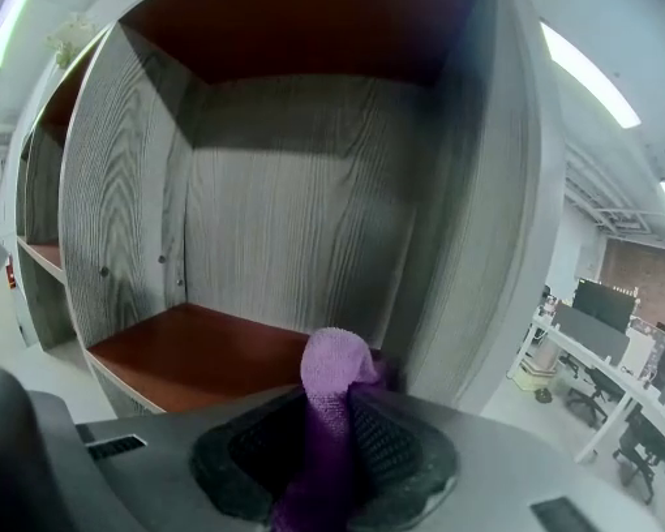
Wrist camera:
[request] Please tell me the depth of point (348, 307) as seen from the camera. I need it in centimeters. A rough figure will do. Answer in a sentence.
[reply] Its depth is about 20 cm.
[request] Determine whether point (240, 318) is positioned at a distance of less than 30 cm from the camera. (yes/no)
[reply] yes
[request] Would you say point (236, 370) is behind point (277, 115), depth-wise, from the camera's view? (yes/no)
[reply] no
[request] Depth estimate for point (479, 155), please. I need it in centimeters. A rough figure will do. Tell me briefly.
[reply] Maybe 7 cm.
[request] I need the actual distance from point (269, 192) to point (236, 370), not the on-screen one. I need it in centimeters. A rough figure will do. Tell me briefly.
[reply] roughly 16 cm
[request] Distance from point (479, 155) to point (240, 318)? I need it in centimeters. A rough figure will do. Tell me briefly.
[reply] 25 cm
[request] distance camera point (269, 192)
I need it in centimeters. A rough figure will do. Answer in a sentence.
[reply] It's about 18 cm away.
